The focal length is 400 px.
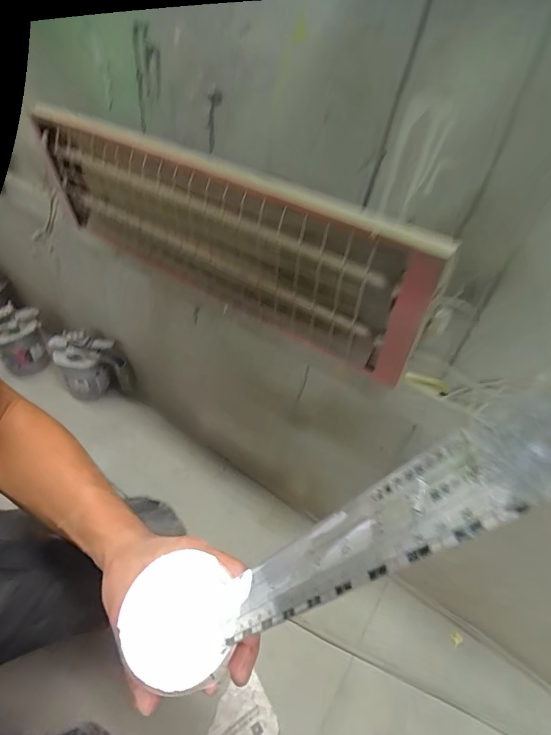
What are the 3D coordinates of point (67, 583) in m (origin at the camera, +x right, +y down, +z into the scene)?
(-0.238, 0.247, 0.454)

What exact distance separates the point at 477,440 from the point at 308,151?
1.668 feet

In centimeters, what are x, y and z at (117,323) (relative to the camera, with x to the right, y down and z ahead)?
(-37.2, -10.4, 93.5)

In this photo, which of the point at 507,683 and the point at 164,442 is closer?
the point at 507,683

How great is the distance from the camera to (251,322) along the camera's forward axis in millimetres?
566

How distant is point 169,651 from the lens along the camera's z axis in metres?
0.217

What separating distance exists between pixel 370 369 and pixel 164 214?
0.329 m

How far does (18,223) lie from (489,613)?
1219 millimetres

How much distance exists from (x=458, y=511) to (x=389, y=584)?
77.8 cm

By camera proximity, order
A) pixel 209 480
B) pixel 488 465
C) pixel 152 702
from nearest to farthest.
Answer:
pixel 488 465 < pixel 152 702 < pixel 209 480

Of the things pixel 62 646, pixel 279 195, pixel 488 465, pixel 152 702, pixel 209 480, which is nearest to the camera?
pixel 488 465

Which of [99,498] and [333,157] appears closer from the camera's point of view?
[99,498]

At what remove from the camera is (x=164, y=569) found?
24.4cm

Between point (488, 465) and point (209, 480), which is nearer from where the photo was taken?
point (488, 465)

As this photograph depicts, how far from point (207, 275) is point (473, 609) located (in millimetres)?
719

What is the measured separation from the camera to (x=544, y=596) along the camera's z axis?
601mm

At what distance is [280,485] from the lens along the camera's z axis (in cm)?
84.4

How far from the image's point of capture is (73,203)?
0.620 metres

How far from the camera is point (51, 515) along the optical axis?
342 mm

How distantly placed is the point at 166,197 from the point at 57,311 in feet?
2.452

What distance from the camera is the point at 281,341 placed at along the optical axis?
558mm

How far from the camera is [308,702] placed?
2.145 feet

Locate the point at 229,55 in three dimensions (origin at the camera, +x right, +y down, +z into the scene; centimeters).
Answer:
(-5.2, -35.1, 44.6)
